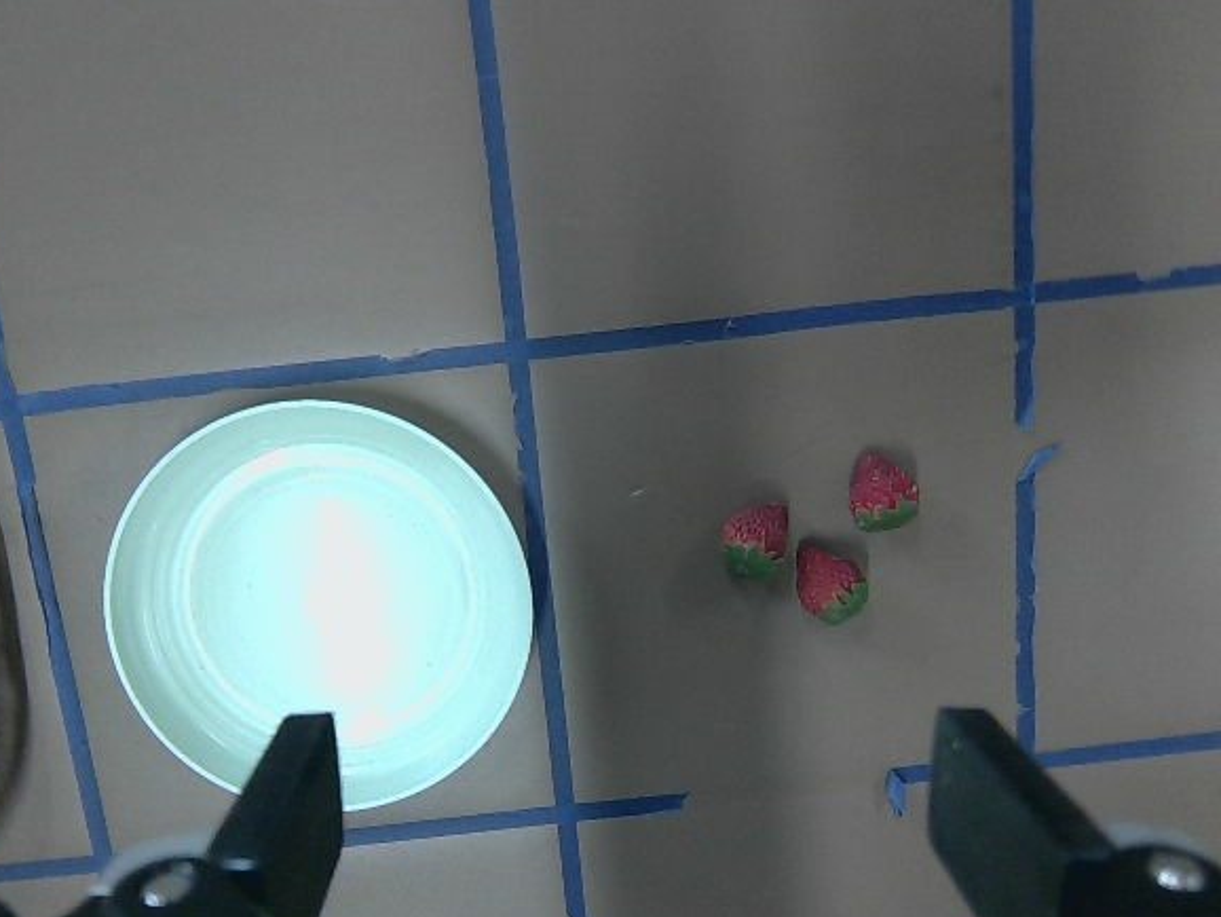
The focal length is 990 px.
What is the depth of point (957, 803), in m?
0.14
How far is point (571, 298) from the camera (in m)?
0.45
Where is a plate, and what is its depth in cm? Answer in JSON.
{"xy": [313, 558], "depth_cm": 46.9}
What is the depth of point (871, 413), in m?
0.47
